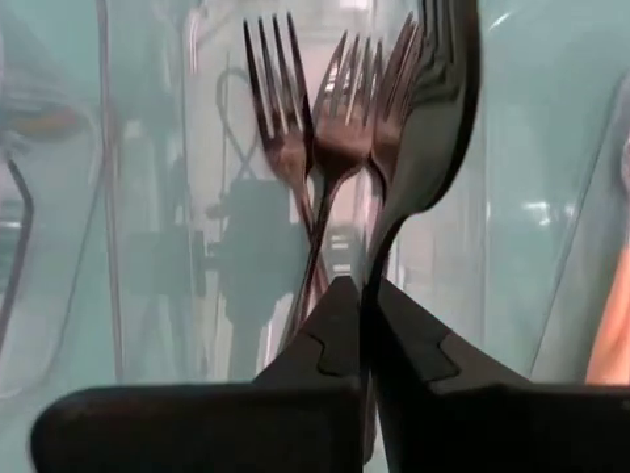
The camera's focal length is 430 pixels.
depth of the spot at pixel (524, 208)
It's 8.9 in away.
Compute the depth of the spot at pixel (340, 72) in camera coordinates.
The depth is 7.9 in.
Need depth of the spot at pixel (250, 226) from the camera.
That's 8.1 in.
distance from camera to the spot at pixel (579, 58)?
I'd estimate 8.9 in.
